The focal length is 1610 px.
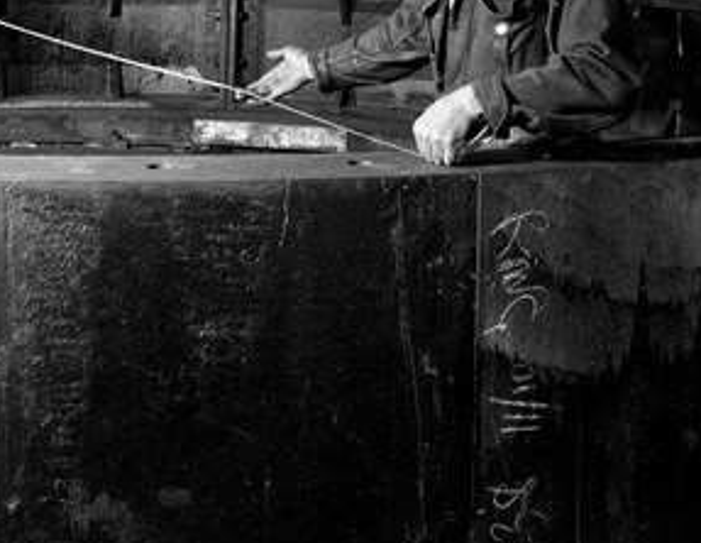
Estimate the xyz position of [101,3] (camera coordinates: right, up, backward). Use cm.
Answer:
(-167, 179, -1064)

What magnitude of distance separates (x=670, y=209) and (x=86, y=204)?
110 cm

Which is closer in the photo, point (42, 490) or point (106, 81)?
point (42, 490)

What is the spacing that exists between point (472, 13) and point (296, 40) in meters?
7.19

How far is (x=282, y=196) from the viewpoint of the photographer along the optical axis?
2.64 meters

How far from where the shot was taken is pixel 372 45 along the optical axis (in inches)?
146

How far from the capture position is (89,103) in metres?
10.4

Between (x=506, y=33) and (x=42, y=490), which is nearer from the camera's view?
(x=42, y=490)

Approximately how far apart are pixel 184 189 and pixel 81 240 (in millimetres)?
184

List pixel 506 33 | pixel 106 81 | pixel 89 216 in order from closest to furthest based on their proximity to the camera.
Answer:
pixel 89 216
pixel 506 33
pixel 106 81

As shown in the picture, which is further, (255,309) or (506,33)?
(506,33)

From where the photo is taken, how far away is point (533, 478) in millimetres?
2897

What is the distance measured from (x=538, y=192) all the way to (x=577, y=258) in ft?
0.49

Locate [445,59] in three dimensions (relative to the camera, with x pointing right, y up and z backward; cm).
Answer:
(21, 47, -359)

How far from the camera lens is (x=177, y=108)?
10431 millimetres

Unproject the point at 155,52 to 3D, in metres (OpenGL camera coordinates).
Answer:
(-1.31, 1.46, -10.70)

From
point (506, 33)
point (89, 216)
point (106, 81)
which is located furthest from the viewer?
point (106, 81)

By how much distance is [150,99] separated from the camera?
10706 mm

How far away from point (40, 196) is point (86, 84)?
8.29 meters

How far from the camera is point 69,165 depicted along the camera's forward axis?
2.68 metres

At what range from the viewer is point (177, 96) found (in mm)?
10821

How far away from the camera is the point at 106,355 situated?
260cm

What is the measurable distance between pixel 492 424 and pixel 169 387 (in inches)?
23.1
